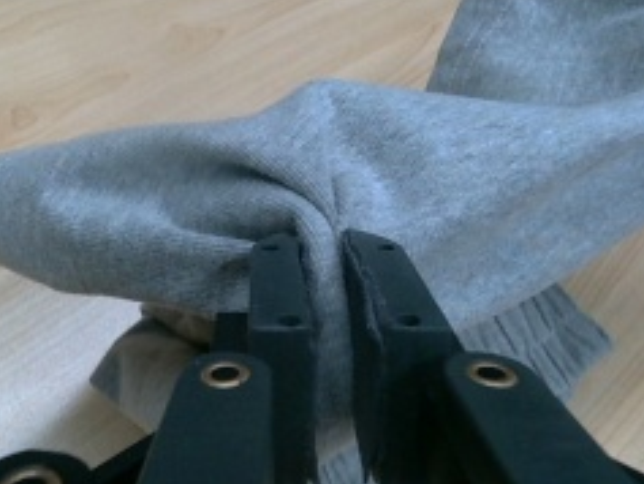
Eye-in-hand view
- From this vantage point, how far off is the garment at (273,186), in cm?
- The camera is 10.8 cm from the garment at (273,186).
- From this vantage point, how far off is the surface at (118,180), in cm?
- The camera is 11.3 cm from the surface at (118,180).
- From this vantage point, how far off is the surface at (300,308), in cm?
- The camera is 8.1 cm from the surface at (300,308).
- From this vantage point, how far off is the surface at (262,180), in cm?
- The camera is 11.0 cm from the surface at (262,180).
- From this vantage point, how far off is the surface at (292,373), in cm?
- The camera is 7.7 cm from the surface at (292,373).
- From this vantage point, how far off is the surface at (256,188), in cm?
- The camera is 10.8 cm from the surface at (256,188).
- Distance of the surface at (444,237) from the lens, in cm?
- Maybe 12.0 cm.
- Estimate the distance from the camera to the surface at (468,150). (in cm)
- The depth is 12.6 cm.
